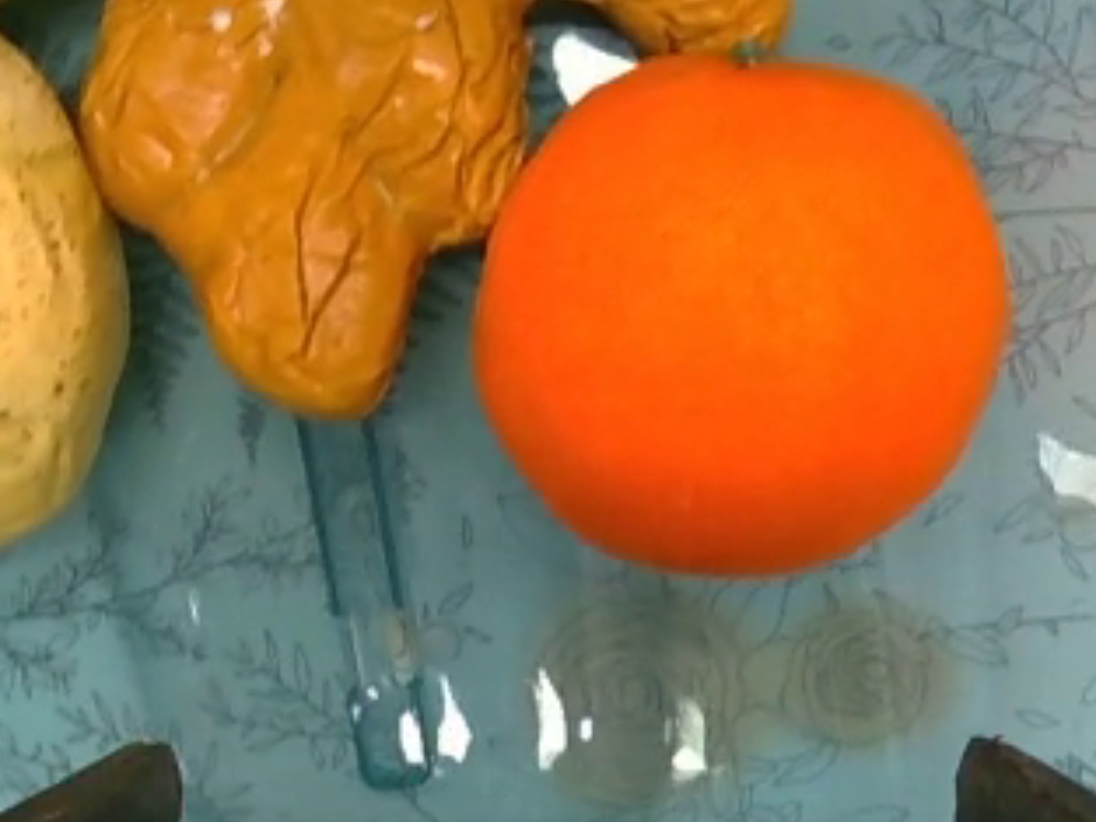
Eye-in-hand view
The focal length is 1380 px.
**Question:** Project the centers of the brown ginger root and the orange fruit at <744, 299> onto the image's horizontal axis. Which end of the resulting interval, left or right, comes from the brown ginger root?
**Answer:** left

**Question:** Pulling a string tight with the orange fruit at <744, 299> as the anchor and the brown ginger root as the far end, which way does it stretch in the image, right or left?
**Answer:** left

